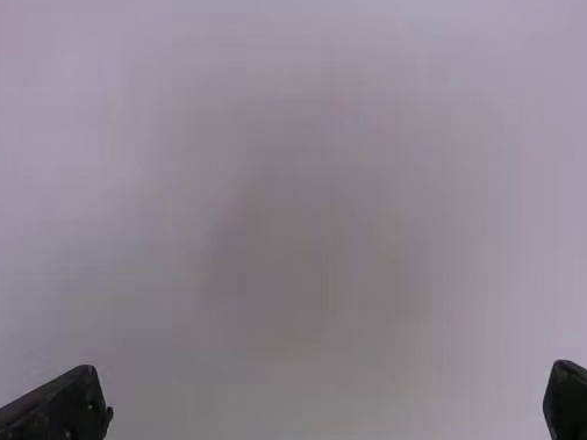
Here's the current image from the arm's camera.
> Is the spot at (409, 118) at less than 6.3 centimetres from the camera? True or false?
false
> which is nearer, the spot at (14, 437) or the spot at (395, 116)
the spot at (14, 437)
> What's the depth of the spot at (169, 9) in this frame?
approximately 12 centimetres
> How far back from the lens is the spot at (478, 160)?
approximately 14 centimetres
